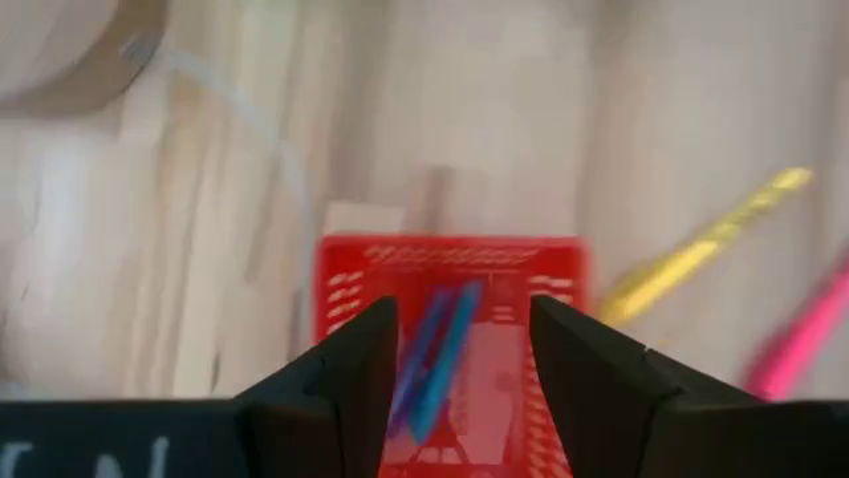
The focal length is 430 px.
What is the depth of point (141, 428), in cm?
3.5
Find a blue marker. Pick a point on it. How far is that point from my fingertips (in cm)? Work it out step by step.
Where the fingertips would meet: at (467, 318), depth: about 11.0 cm
Blue marker: at (445, 348), depth: about 22.3 cm
Forward = object depth - fingertip depth = 22.3 - 11.0 = 11.3 cm
Right of the fingertips: about -0.1 cm
Down from the fingertips: about 3.5 cm
Distance = sqrt(forward^2 + right^2 + down^2) = sqrt(11.3^2 + (-0.1)^2 + 3.5^2) = 11.8 cm
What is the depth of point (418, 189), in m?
0.23
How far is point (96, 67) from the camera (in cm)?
21.2
